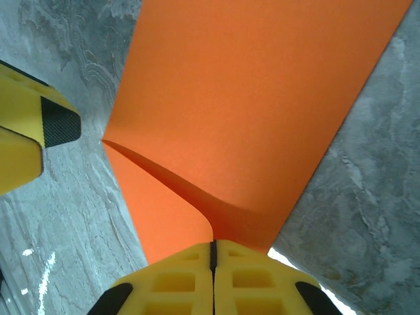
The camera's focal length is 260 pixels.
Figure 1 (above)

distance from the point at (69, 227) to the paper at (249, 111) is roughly 18.1 cm
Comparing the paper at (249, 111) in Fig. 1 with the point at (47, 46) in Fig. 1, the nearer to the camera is the paper at (249, 111) in Fig. 1.
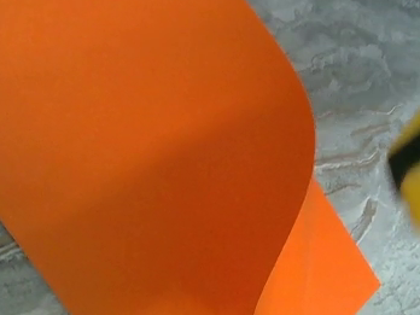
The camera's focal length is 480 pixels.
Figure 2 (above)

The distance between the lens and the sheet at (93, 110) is 14.9 cm.
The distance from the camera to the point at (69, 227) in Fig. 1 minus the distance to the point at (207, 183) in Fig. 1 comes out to 8.6 cm.
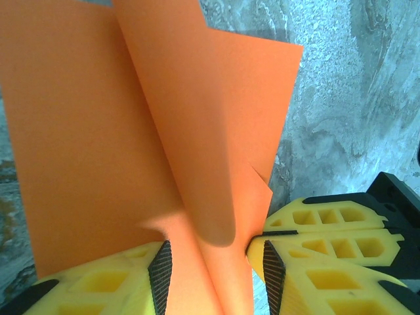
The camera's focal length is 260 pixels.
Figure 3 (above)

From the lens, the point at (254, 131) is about 10.3 cm away.
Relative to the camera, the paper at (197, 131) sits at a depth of 7.4 cm.
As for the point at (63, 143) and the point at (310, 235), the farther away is the point at (310, 235).
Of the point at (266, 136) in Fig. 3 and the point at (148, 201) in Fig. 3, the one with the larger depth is the point at (266, 136) in Fig. 3.
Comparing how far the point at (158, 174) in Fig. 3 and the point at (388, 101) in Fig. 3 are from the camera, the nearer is the point at (158, 174) in Fig. 3.
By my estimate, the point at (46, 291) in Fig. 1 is 24.1 cm from the camera.
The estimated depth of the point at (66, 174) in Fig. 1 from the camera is 20.2 cm.
